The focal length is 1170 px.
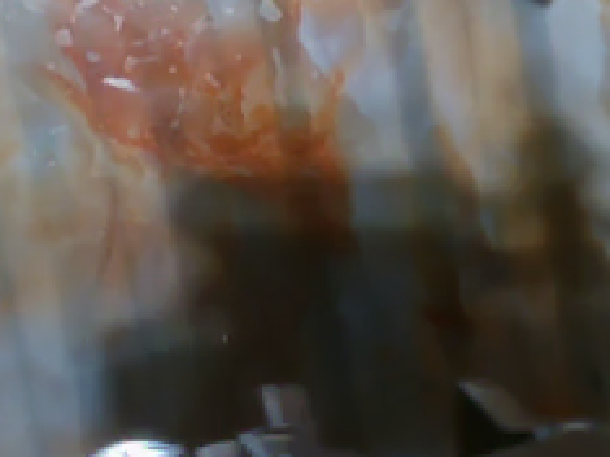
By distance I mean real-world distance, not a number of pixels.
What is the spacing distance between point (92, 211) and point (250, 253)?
0.197 ft

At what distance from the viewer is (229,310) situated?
436mm

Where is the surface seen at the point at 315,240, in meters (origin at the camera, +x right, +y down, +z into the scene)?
(0.004, 0.004, 0.435)

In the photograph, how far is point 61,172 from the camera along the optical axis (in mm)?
416

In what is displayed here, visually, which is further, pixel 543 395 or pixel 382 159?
pixel 543 395

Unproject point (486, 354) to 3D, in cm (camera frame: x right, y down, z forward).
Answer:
(6.7, 4.7, 45.4)

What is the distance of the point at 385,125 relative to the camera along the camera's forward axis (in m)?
0.43

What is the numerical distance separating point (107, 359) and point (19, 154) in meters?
0.08

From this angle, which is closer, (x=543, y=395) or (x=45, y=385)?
(x=45, y=385)

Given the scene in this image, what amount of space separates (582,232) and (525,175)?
0.101ft

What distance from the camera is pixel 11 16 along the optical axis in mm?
402

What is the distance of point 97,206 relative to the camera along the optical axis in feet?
1.38

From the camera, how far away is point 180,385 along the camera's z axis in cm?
44.0

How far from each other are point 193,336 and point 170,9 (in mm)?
121

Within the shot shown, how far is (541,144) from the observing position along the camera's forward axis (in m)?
0.44

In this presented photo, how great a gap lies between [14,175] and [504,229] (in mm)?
181

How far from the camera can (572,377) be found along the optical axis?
461 mm

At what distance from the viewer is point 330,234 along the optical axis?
0.44 meters

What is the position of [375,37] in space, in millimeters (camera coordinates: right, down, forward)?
(25, -69, 423)

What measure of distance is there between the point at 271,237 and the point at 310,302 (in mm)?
29
